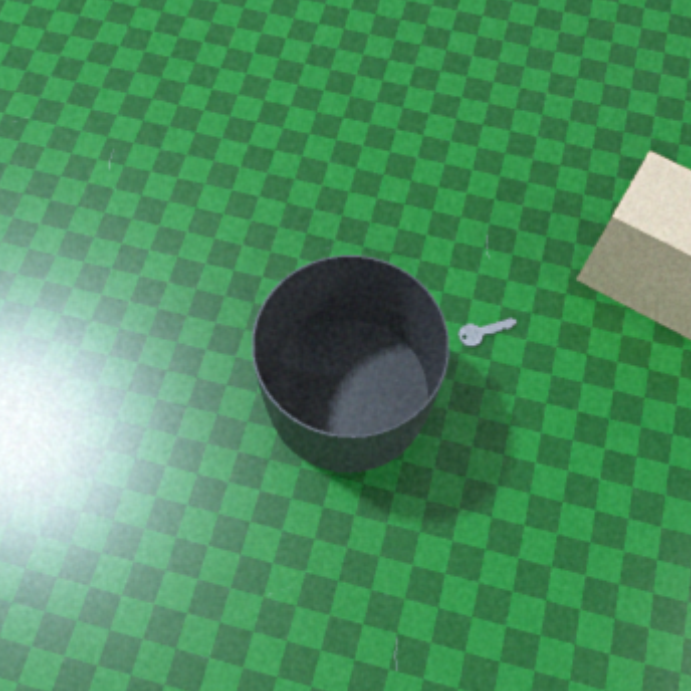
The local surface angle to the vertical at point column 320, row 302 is 2°.
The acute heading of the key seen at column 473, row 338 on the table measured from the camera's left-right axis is 27°.
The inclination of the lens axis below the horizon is 67°.
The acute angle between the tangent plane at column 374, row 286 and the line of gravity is 1°.
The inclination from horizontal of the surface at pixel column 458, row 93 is 0°.
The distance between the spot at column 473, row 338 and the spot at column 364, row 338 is 9 centimeters.
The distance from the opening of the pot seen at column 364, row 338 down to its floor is 10 centimeters.
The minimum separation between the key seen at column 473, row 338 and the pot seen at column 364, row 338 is 4 centimeters.
